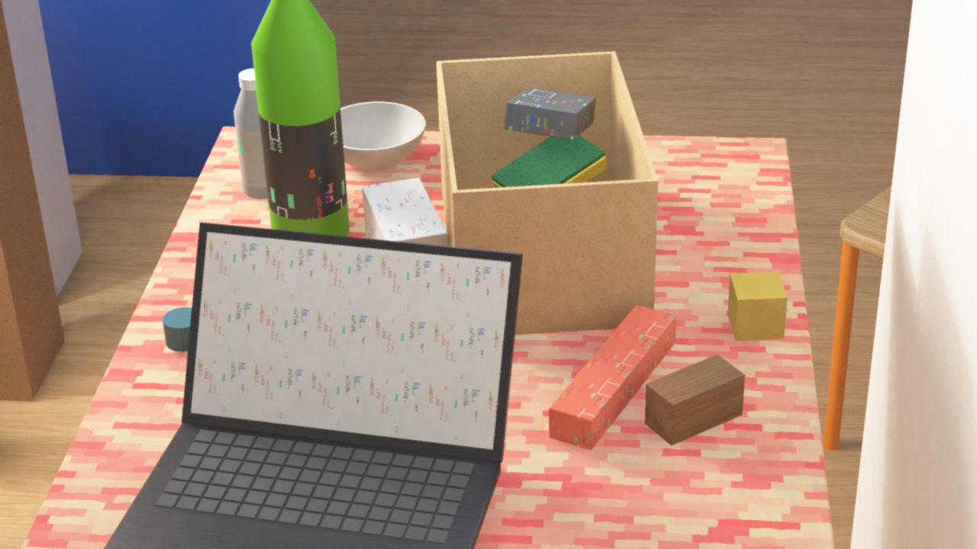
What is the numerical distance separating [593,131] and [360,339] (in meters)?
0.505

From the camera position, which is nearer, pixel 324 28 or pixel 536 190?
pixel 536 190

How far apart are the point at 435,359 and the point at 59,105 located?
102.38 inches

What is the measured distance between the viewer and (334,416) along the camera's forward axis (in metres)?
1.595

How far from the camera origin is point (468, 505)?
1513 mm

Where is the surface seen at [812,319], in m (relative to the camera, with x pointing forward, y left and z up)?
(3.465, -0.650, -0.090)

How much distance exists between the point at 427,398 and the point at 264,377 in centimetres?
15.7

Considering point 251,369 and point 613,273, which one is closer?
point 251,369

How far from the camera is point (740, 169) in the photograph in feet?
6.699

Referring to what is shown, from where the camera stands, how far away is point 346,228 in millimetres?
1927

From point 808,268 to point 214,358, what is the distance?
2.216 meters

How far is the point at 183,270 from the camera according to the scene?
6.168 ft

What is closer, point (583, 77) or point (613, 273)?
point (613, 273)

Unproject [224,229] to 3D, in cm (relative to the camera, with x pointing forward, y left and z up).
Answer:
(161.6, 24.8, 4.3)

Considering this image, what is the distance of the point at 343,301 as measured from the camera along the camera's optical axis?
1.593 meters

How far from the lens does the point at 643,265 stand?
5.661 feet

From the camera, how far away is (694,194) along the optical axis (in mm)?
1994
